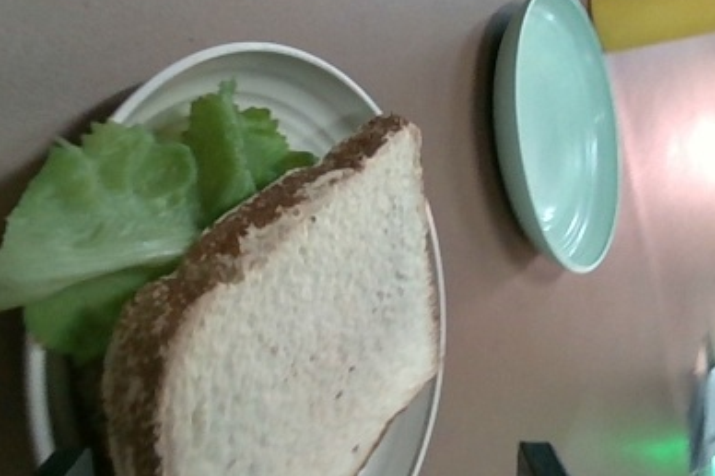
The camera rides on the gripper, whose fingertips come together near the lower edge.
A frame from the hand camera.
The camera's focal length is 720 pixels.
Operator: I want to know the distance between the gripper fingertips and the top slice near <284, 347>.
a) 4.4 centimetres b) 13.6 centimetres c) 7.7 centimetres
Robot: a
